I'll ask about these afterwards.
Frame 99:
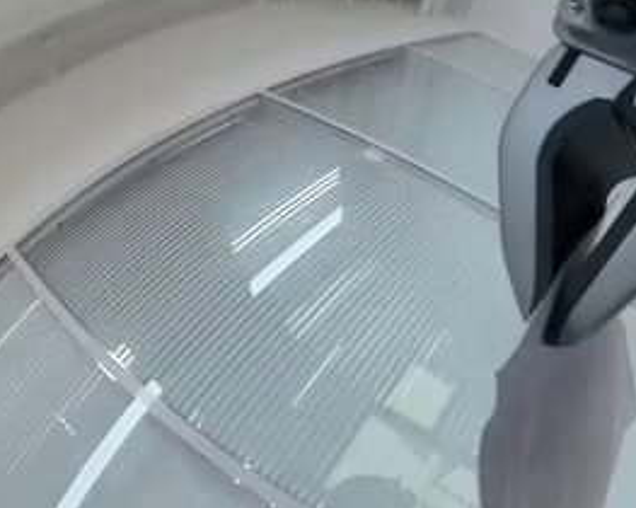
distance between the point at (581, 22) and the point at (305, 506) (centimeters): 66
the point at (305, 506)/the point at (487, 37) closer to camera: point at (305, 506)
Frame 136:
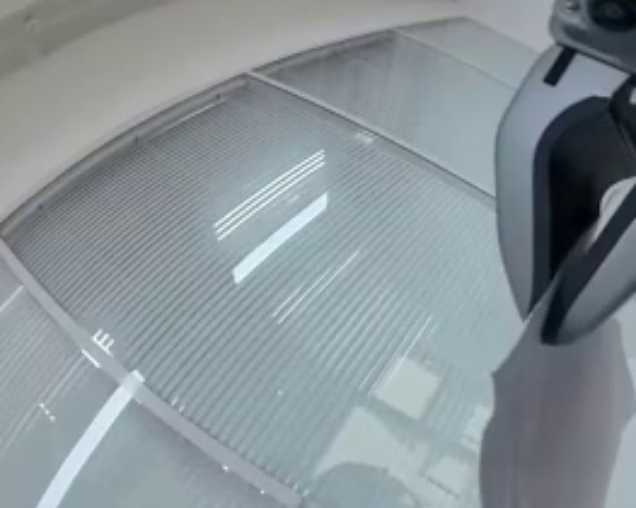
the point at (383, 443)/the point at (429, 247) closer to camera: point at (383, 443)
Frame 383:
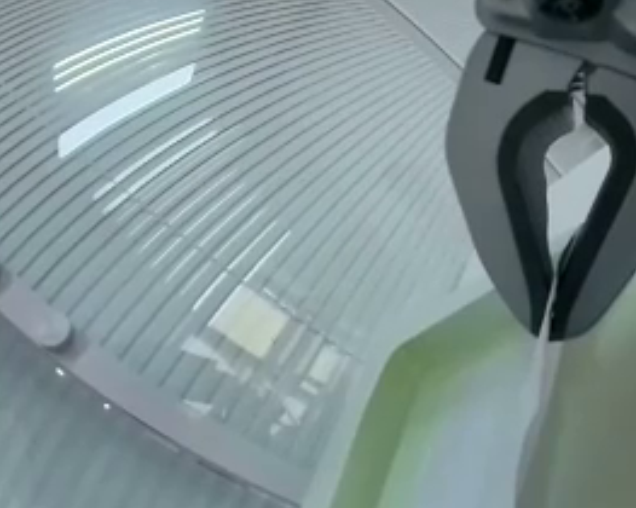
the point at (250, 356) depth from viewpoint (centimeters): 35
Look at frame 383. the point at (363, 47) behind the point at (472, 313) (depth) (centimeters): 52
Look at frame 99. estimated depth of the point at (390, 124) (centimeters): 126
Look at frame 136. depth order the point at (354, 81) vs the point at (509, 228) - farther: point at (354, 81)
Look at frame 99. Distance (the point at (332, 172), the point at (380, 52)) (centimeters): 99
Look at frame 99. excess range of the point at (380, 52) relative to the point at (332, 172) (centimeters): 65
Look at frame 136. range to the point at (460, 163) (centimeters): 106
